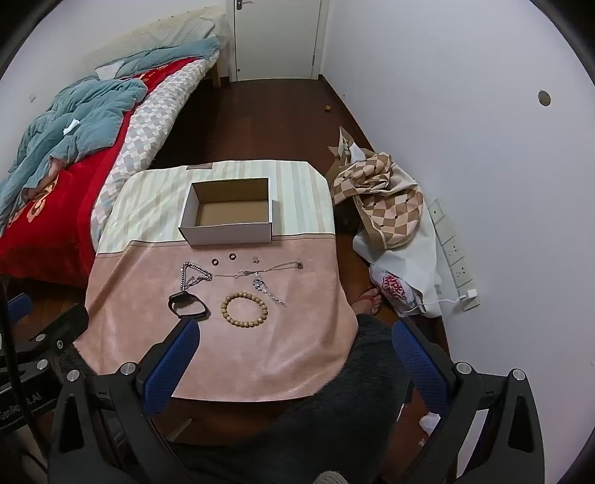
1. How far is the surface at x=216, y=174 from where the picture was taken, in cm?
55.2cm or so.
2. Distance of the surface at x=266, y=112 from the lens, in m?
The camera is 1.529m from the surface at x=266, y=112.
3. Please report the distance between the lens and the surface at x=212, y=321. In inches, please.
Close to 15.4in.
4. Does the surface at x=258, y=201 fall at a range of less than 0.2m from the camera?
no
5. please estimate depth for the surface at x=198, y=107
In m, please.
Close to 1.547m.
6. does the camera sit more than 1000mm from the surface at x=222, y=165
no
